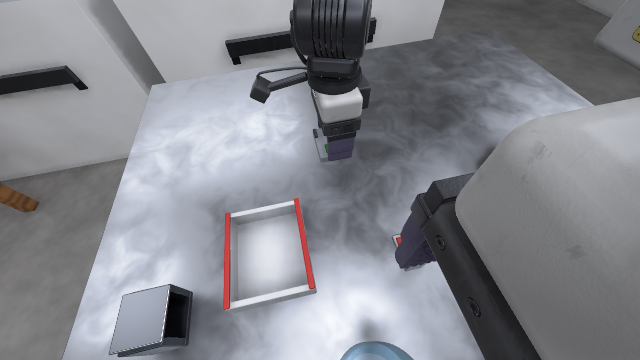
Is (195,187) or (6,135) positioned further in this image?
(6,135)

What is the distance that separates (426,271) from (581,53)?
9.497 feet

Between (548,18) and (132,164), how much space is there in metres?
3.623

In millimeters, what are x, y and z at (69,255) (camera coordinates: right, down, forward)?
(-1296, 391, 1229)

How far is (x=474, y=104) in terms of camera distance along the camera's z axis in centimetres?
53.5

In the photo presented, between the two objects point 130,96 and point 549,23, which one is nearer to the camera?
point 130,96

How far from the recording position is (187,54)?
117.1 centimetres

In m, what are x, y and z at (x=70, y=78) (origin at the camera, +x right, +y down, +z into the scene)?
(-1.178, -0.479, 1.122)

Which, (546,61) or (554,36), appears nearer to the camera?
(546,61)

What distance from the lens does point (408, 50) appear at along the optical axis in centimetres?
67.9

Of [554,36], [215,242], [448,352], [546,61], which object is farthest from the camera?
[554,36]

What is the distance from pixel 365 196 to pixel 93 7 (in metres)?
1.444

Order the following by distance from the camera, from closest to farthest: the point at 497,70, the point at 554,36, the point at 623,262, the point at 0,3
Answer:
the point at 623,262 < the point at 497,70 < the point at 0,3 < the point at 554,36

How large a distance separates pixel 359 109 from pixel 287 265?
0.794 ft

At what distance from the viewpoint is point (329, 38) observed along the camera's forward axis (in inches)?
9.35

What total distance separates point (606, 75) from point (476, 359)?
2723 millimetres

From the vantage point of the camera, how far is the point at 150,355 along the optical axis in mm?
302

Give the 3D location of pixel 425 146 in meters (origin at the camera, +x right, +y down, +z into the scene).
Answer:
(0.210, -0.067, 0.473)

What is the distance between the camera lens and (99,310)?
0.335 m

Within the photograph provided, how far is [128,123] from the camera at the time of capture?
4.596 feet

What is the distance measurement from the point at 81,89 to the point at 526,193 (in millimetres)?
1742

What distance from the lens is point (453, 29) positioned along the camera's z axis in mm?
2347

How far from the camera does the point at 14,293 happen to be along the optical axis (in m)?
1.136
